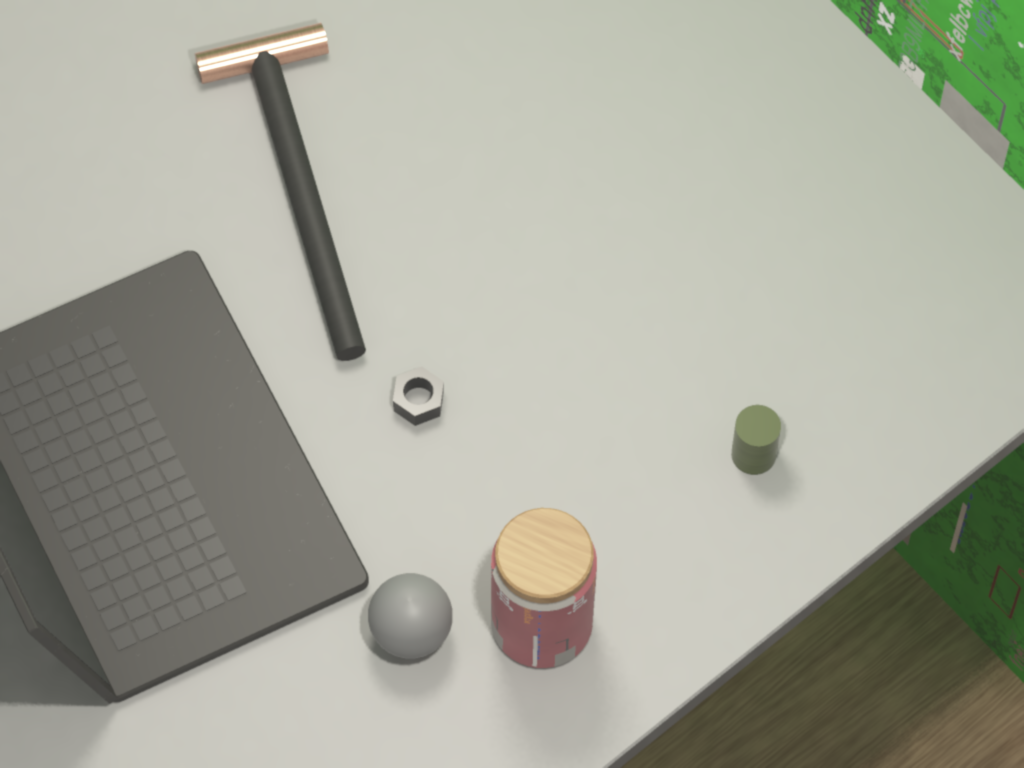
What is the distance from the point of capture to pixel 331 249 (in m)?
3.200

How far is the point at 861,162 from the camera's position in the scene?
326.5 centimetres

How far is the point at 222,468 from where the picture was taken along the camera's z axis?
3.126 meters

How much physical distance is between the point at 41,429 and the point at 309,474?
0.722 ft

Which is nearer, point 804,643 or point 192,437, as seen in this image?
point 192,437

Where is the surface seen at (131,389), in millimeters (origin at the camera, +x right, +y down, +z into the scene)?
(-308, 4, 3155)

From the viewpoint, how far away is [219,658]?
306.9 cm

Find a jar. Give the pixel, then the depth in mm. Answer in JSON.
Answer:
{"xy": [543, 587], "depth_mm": 2941}

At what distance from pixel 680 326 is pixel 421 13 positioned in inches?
14.45

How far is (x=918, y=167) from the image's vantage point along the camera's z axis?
3263 millimetres

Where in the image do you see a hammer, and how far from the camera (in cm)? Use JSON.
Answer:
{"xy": [294, 163], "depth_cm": 323.1}

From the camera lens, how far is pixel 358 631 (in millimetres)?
3080

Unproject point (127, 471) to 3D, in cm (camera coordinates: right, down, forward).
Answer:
(-30.8, 7.0, 312.3)

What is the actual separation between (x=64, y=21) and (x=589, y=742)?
30.94 inches

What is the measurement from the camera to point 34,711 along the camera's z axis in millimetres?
3049

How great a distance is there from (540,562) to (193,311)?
0.417 metres

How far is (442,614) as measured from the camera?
3028mm

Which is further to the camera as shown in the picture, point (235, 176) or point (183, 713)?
point (235, 176)

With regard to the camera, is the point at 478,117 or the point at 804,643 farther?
the point at 804,643
